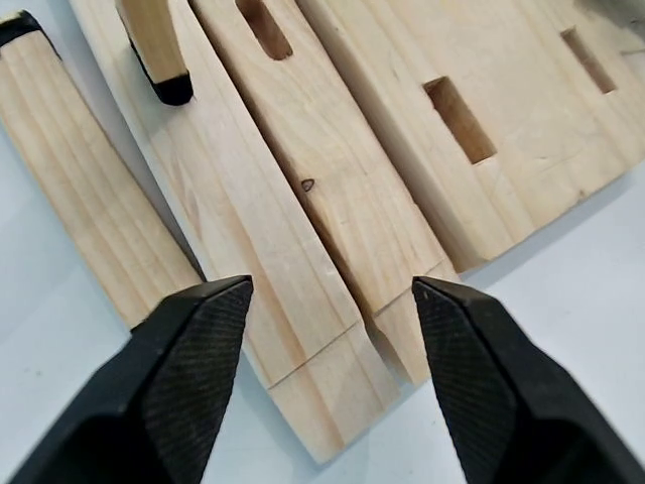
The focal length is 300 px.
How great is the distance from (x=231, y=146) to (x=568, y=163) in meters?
0.140

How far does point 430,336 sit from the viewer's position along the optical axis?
0.279 ft

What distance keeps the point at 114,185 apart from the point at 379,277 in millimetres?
102

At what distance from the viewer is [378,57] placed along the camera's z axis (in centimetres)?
12.5

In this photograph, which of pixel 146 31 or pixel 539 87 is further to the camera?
pixel 539 87

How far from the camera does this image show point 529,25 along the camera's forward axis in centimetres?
14.6

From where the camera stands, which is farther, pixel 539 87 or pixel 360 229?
pixel 539 87

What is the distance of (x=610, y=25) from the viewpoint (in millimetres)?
163

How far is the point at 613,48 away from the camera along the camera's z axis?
0.158 m

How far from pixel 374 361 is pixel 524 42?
16.1 cm

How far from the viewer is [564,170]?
0.430 ft

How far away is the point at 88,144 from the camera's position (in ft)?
0.366

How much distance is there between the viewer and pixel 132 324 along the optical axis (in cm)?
10.4

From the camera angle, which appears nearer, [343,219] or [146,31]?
[146,31]

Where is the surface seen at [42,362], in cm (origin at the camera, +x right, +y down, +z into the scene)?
(-9.4, 3.2, 9.9)

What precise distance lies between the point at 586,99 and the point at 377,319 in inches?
5.79

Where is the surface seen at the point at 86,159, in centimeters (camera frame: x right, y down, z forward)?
(-8.8, -3.8, 11.0)

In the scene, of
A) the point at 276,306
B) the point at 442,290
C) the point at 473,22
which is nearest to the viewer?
the point at 442,290

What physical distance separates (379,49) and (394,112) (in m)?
0.029

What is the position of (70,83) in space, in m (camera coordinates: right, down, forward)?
(-0.098, -0.069, 0.115)

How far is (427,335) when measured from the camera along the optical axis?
0.285 feet

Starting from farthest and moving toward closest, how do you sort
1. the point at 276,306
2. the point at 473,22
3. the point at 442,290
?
the point at 473,22, the point at 276,306, the point at 442,290

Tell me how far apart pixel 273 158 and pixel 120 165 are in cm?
5.8
